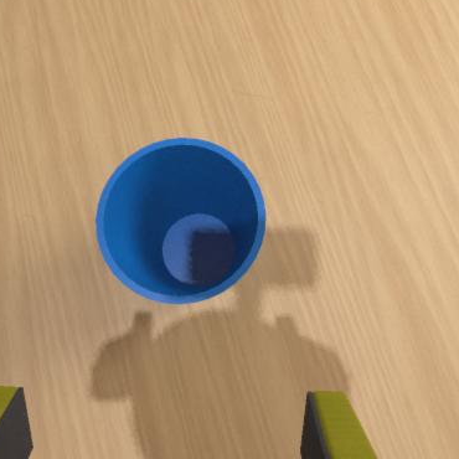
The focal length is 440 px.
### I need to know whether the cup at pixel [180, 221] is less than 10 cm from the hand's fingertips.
Nope

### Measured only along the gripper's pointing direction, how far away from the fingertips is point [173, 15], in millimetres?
235 mm more.

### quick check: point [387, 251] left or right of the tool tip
right

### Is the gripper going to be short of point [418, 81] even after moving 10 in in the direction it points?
Nope

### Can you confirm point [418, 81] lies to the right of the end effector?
Yep

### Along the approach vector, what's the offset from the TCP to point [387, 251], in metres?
Around 0.143 m to go.

